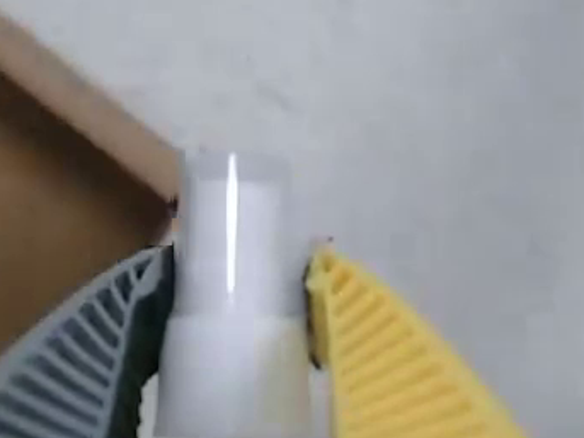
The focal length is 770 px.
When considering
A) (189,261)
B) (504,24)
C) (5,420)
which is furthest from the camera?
(504,24)

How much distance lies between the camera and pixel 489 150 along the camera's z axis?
25.0 cm

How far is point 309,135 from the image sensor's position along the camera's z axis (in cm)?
25.1

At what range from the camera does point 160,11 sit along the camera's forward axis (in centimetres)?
25.1

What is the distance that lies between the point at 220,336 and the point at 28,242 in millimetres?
160

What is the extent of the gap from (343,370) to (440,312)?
15.5 centimetres

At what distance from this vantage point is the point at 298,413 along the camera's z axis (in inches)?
4.79

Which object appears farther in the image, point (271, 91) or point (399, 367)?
point (271, 91)

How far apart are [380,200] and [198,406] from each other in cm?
14.5

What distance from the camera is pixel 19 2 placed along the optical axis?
0.253m

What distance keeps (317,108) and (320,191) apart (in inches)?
1.08

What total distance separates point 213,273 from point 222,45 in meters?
0.143

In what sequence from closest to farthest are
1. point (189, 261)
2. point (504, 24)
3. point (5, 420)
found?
1. point (5, 420)
2. point (189, 261)
3. point (504, 24)

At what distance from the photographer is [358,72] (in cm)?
25.0

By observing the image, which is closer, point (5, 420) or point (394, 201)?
point (5, 420)

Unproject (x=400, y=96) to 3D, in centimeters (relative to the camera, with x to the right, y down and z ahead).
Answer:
(3.5, -4.0, 24.9)

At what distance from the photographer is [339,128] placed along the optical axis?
25.1 centimetres

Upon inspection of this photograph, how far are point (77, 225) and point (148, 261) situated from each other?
13.8cm

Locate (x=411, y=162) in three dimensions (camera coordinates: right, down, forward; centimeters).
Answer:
(3.9, -1.8, 25.1)

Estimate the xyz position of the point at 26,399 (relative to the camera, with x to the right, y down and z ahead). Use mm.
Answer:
(-33, 22, 96)

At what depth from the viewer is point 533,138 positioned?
9.81 inches

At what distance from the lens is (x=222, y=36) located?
25.1cm

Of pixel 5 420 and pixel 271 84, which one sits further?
pixel 271 84
